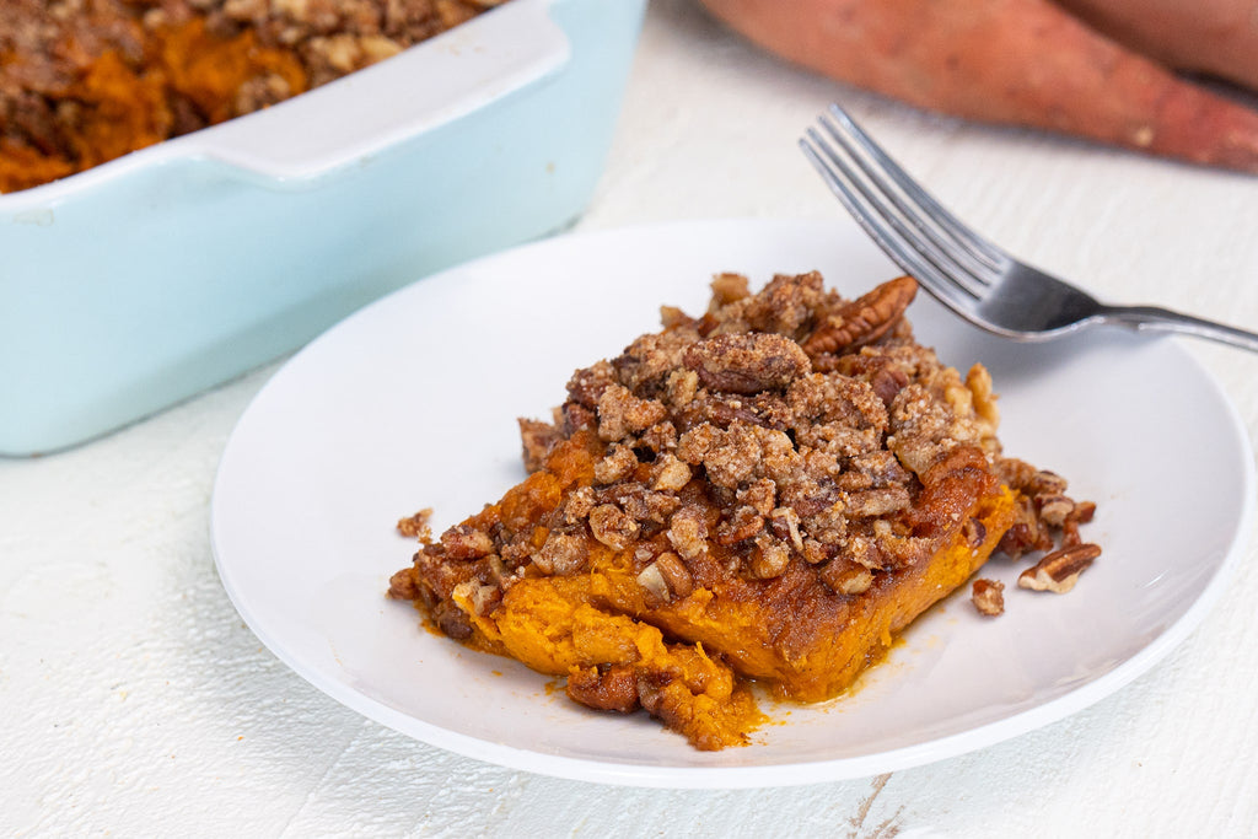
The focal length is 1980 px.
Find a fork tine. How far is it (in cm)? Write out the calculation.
Pixel: (882, 224)
Opposite edges: (801, 139), (967, 317)
Span in the image = sqrt((967 - 801)**2 + (317 - 139)**2) = 243 px
Physical span ~ 5.3 cm
Distance from the camera = focal length * physical span / span in the image = 1980 * 5.3 / 243 = 43.2 cm
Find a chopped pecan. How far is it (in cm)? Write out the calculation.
Pixel: (746, 362)
Opposite edges: (684, 362), (807, 361)
Span in the image = sqrt((807 - 684)**2 + (362 - 361)**2) = 123 px
Physical span ~ 2.3 cm
Distance from the camera = focal length * physical span / span in the image = 1980 * 2.3 / 123 = 37.0 cm
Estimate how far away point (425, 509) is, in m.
0.393
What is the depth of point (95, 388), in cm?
42.0
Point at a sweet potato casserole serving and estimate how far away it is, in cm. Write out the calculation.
Pixel: (746, 510)
Opposite edges: (394, 595), (993, 439)
Span in the image = sqrt((993 - 394)**2 + (595 - 439)**2) = 619 px
Physical span ~ 11.1 cm
Distance from the camera = focal length * physical span / span in the image = 1980 * 11.1 / 619 = 35.5 cm
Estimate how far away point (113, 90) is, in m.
0.454
